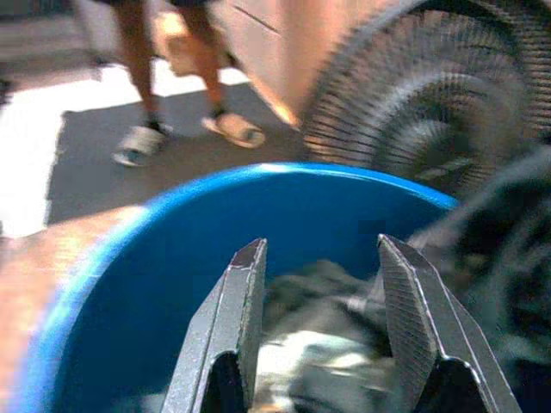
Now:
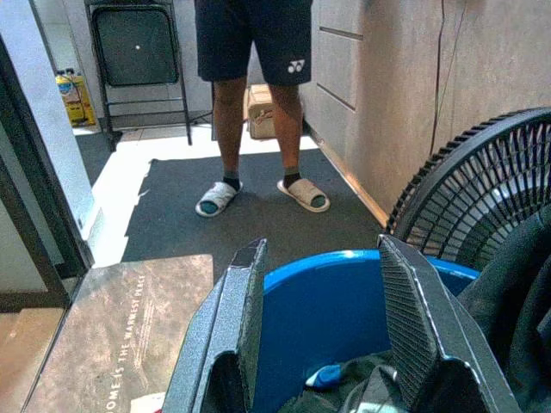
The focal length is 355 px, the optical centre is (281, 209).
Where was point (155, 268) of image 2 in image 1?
[81, 227]
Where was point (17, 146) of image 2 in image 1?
out of view
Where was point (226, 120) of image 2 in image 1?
[135, 55]
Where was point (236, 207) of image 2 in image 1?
[164, 152]
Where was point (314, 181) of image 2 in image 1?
[244, 116]
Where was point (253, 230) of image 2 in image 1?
[185, 173]
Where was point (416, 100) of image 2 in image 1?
[335, 12]
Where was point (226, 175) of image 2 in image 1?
[149, 119]
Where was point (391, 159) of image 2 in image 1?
hidden
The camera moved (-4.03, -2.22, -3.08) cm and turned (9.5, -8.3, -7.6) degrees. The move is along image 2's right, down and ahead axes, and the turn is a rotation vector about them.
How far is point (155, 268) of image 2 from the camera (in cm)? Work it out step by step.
Same point in image 1: (81, 227)
Lens distortion: small
Without the rotation = (81, 227) rotated by (-9.5, 8.3, 7.6) degrees = (137, 261)
Shift in x = 137 − 155 = -18 px
Pixels from centre = 137 − 281 = -144 px
Depth = (focal length × move right − pixels from centre × move ahead) / shift = (355 × (-4.03) − (-144) × (-3.08)) / (-18) = (-1430.65 − 443.52) / (-18) = -1874.17 / (-18) = 104.1 cm
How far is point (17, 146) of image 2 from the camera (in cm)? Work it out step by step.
Same point in image 1: out of view, so can't triangulate
Depth by eye ≈ 81.4 cm
